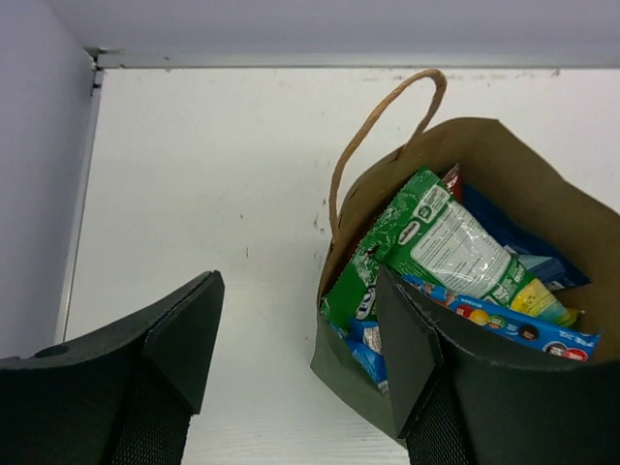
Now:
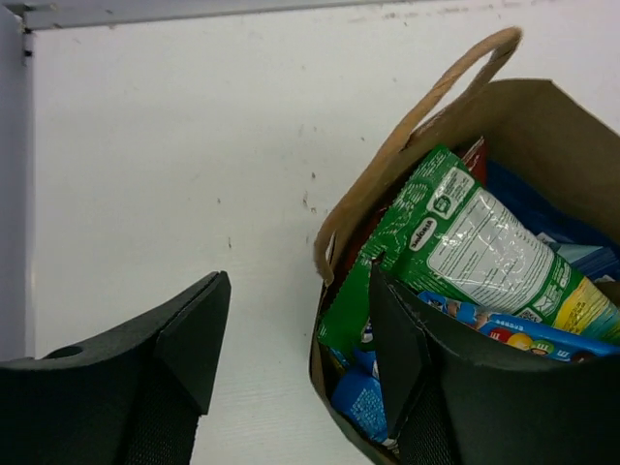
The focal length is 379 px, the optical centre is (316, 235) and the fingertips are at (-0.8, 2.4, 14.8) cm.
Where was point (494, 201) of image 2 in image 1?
[464, 212]
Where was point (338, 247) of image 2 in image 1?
[341, 243]
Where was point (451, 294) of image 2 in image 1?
[428, 278]
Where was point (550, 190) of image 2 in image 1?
[510, 208]
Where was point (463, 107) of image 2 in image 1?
[438, 135]
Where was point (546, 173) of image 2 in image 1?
[506, 194]
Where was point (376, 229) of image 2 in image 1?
[373, 227]
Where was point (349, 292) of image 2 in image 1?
[348, 276]
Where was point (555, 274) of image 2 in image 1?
[511, 271]
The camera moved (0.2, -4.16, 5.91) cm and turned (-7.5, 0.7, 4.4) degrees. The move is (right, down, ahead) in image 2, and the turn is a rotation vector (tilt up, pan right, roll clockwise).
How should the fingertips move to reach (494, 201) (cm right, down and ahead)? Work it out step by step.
Same point in image 1: (464, 212)
Lens distortion: small
Corrected for the turn = (464, 212) rotated by (7.5, -0.7, -4.4) degrees = (457, 150)
Parallax in y = 150 − 201 = -51 px
Pixels from centre = 150 − 235 = -85 px
Depth = (focal length × move down − pixels from centre × move ahead) ÷ parallax = (379 × (-4.16) − (-85) × 5.91) ÷ (-51) = (-1576.64 − (-502.35)) ÷ (-51) = -1074.29 ÷ (-51) = 21.1 cm
Right of the camera = (x − centre x) × depth ÷ focal length = (494 − 316) × 21.1 ÷ 379 = 9.9 cm
Down from the camera = (y − centre y) × depth ÷ focal length = (201 − 235) × 21.1 ÷ 379 = -1.9 cm
Offset = (right, down, depth) − fingertips = (9.9, -1.9, 21.1) − (-0.8, 2.4, 14.8) = (10.7, -4.3, 6.3) cm
Between the fingers? no
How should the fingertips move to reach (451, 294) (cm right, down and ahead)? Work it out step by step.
Same point in image 1: (428, 278)
Lens distortion: small
Corrected for the turn = (428, 278) rotated by (7.5, -0.7, -4.4) degrees = (424, 220)
Parallax in y = 220 − 294 = -74 px
Pixels from centre = 220 − 235 = -15 px
Depth = (focal length × move down − pixels from centre × move ahead) ÷ parallax = (379 × (-4.16) − (-15) × 5.91) ÷ (-74) = (-1576.64 − (-88.65)) ÷ (-74) = -1487.99 ÷ (-74) = 20.1 cm
Right of the camera = (x − centre x) × depth ÷ focal length = (451 − 316) × 20.1 ÷ 379 = 7.2 cm
Down from the camera = (y − centre y) × depth ÷ focal length = (294 − 235) × 20.1 ÷ 379 = 3.1 cm
Offset = (right, down, depth) − fingertips = (7.2, 3.1, 20.1) − (-0.8, 2.4, 14.8) = (8.0, 0.7, 5.3) cm
Between the fingers? no
